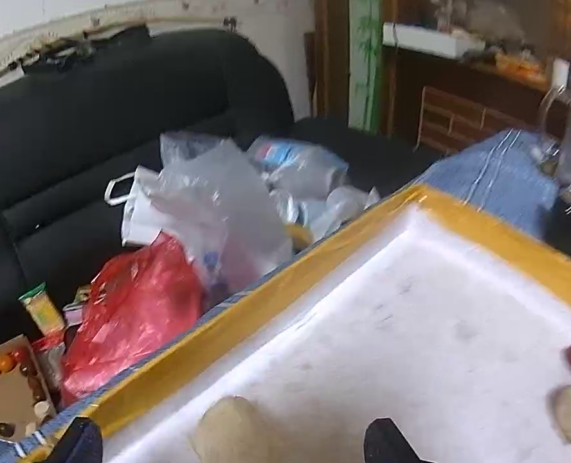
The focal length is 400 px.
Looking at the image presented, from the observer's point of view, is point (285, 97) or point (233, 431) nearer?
point (233, 431)

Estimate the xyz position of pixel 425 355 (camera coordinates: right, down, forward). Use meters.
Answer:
(0.083, 0.067, 0.211)

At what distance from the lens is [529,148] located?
0.535 m

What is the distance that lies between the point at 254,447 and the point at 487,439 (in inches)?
4.80

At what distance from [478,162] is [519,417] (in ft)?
1.194

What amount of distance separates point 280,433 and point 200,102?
36.35 inches

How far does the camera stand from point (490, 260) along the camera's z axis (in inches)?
10.81

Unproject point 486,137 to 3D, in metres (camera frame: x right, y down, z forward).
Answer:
(0.530, -0.271, 0.939)

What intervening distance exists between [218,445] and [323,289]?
0.371ft

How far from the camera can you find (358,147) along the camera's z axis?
3.551 feet

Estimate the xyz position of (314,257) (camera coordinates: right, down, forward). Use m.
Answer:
(0.016, 0.014, 0.214)

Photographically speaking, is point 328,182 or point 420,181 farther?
point 328,182

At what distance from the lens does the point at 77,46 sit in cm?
82.5

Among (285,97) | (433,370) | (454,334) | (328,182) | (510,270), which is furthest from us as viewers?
(285,97)

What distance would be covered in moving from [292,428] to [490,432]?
0.356ft

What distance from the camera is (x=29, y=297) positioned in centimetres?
63.4

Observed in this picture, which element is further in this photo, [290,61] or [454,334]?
[290,61]

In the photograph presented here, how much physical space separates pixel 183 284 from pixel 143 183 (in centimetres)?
16.5

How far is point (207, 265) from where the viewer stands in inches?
22.61

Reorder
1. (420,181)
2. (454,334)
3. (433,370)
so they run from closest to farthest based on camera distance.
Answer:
(433,370), (454,334), (420,181)

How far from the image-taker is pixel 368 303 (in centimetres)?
24.1

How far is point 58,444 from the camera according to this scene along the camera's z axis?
0.249 feet

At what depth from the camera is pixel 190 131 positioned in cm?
94.1
